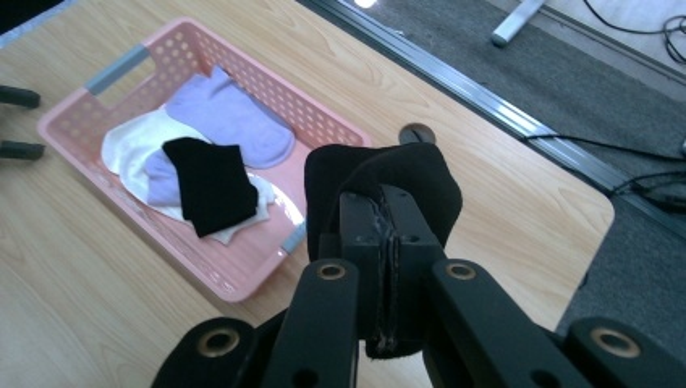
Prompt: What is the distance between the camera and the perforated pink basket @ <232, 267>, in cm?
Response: It's about 39.3 cm away.

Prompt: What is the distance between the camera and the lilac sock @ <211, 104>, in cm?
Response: It's about 46.3 cm away.

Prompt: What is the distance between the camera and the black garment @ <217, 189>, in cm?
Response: It's about 40.8 cm away.

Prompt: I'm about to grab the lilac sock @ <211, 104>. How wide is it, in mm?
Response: roughly 75 mm

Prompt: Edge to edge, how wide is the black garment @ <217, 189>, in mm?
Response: Probably around 75 mm.

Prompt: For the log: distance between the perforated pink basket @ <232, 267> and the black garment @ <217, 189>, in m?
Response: They're about 0.091 m apart.

